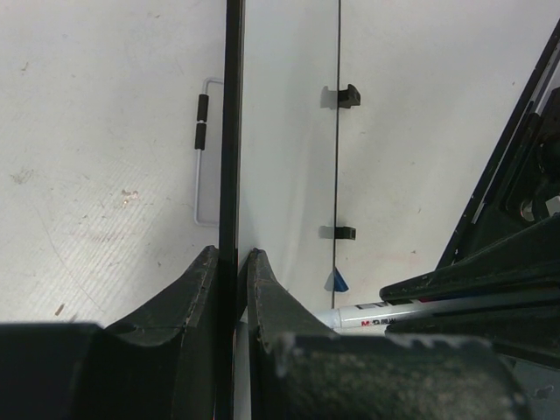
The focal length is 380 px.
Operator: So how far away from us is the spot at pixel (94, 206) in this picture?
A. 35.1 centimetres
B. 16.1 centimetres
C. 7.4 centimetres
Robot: A
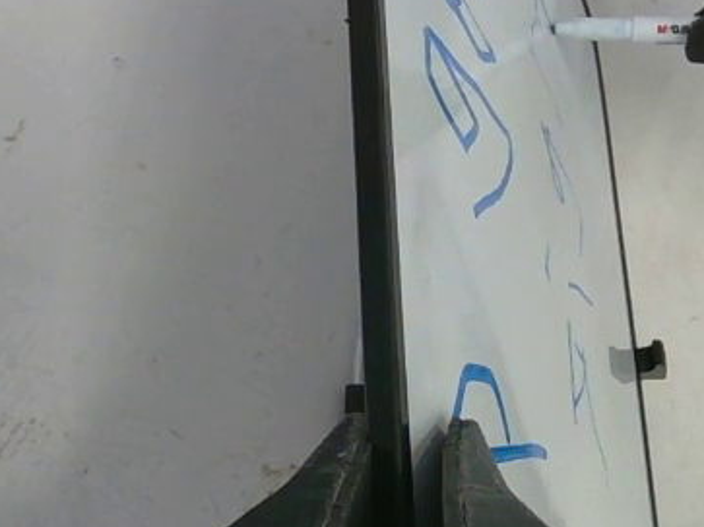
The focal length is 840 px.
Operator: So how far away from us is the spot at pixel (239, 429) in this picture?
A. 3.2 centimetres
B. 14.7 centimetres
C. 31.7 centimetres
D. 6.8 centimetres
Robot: C
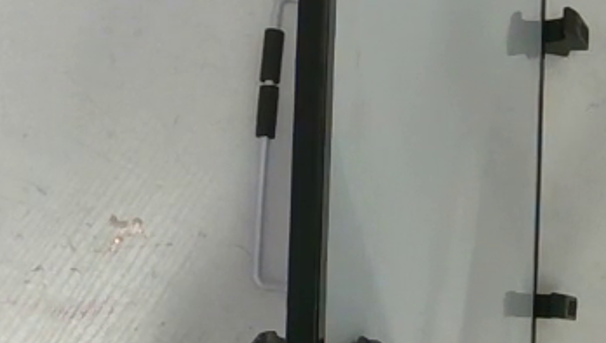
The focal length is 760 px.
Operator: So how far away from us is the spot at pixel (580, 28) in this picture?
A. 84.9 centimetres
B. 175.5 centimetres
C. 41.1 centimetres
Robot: C
